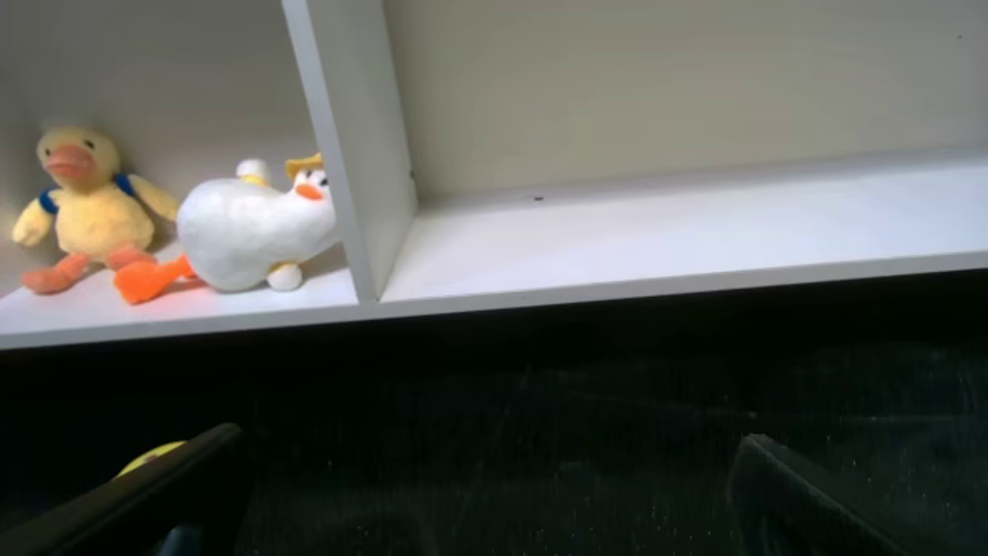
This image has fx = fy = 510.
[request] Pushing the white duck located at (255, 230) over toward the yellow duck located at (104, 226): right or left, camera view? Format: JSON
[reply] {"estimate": "left"}
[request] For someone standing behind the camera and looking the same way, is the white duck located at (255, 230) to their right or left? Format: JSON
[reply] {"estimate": "left"}
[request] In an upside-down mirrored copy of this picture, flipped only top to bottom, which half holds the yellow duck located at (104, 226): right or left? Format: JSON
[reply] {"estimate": "left"}
